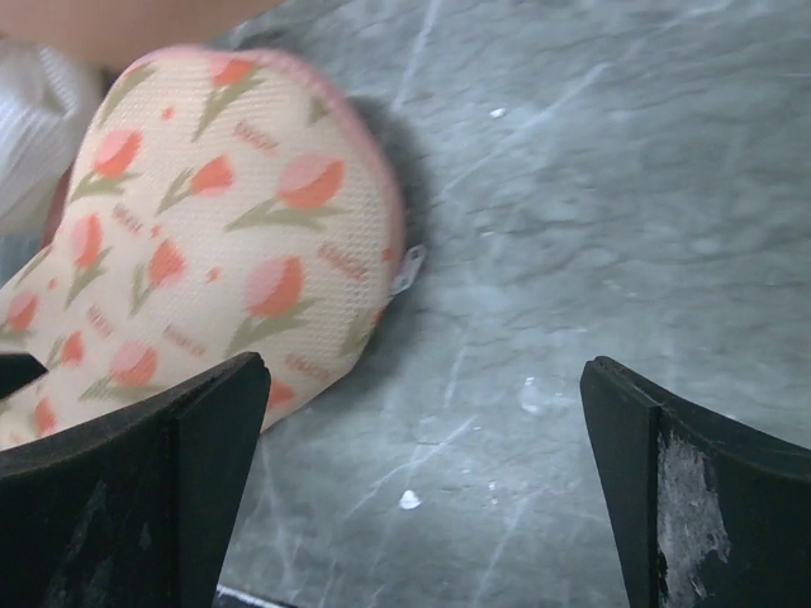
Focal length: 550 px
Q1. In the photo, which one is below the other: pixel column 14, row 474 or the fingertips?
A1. pixel column 14, row 474

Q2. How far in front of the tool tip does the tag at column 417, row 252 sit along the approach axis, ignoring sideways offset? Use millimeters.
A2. 99 millimeters

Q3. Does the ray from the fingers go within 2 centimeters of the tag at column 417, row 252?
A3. no

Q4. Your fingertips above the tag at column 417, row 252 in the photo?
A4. no

